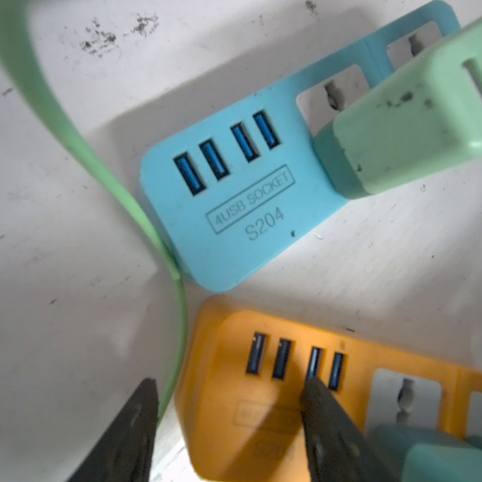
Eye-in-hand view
Prompt: Required end-effector translation to the orange plastic power strip @ <239, 411> in cm?
Response: Right by 0.4 centimeters, down by 0.3 centimeters, back by 0.4 centimeters

Prompt: fingertips—the sky-blue plastic power strip @ <236, 185> distance?
1: 6.4 centimeters
2: 4.4 centimeters
3: 9.2 centimeters
Response: 1

